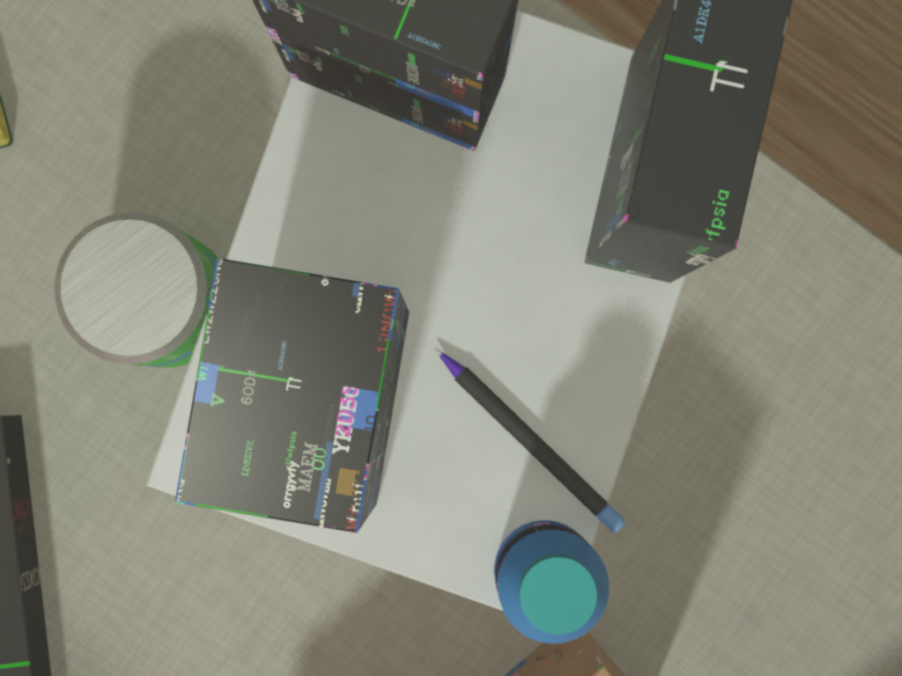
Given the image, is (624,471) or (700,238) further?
(624,471)

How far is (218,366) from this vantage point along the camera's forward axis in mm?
585

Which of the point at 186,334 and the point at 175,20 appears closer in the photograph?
the point at 186,334

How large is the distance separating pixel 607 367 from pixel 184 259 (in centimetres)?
21.4

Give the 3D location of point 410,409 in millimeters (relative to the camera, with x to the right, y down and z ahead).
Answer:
(-18, 32, 747)

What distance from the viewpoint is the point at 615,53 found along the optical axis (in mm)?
753

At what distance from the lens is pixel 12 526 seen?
34.23 inches

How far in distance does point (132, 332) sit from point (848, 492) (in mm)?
397

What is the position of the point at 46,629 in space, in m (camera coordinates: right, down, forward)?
(-0.221, 0.159, 0.908)

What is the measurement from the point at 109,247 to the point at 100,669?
0.25 meters

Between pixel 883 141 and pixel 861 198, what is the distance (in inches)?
2.45

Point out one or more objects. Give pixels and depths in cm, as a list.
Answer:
- pen (534,444): 73.9 cm
- can (135,290): 80.6 cm

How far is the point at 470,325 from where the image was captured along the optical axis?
0.75 meters

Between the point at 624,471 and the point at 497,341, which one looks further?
the point at 624,471

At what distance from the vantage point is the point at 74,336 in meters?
0.81

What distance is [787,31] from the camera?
1674 millimetres

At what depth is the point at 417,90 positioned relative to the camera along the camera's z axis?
0.66m

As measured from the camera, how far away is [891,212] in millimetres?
1667
